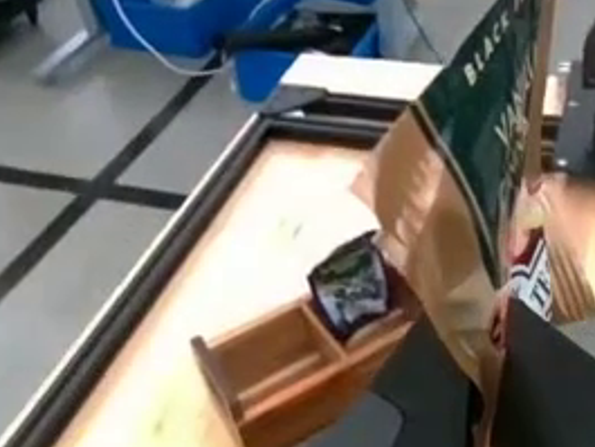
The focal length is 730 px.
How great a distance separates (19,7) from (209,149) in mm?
1347

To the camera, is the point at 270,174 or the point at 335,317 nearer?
the point at 335,317

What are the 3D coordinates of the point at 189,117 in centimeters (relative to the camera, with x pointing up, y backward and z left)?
(35.3, -250.4, 34.7)

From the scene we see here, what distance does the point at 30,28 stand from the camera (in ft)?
10.487

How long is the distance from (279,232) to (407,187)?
0.599 m

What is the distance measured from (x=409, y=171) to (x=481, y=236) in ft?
0.035

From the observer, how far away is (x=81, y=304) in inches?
74.30

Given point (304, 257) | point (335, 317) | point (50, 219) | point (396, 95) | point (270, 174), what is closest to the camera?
point (335, 317)

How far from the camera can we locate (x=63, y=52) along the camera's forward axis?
285.4 cm

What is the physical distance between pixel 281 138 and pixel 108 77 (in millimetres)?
2160

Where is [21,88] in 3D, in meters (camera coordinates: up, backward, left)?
(0.491, -2.807, 0.983)

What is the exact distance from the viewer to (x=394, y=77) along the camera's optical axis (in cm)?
84.7

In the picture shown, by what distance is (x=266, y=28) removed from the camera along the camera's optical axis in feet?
8.294

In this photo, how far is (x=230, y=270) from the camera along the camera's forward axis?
2.127ft

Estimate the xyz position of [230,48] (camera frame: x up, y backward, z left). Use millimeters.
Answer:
(577, -2443, 211)

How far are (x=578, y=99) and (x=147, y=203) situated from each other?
63.51 inches

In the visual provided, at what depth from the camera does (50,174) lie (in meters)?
2.354

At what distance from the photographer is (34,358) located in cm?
177.1

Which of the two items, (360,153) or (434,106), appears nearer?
(434,106)

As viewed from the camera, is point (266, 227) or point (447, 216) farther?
point (266, 227)

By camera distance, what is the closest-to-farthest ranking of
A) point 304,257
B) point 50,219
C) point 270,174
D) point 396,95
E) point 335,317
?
point 335,317, point 304,257, point 270,174, point 396,95, point 50,219

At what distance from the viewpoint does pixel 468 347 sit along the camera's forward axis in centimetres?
8.2

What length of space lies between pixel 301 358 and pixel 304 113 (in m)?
0.331
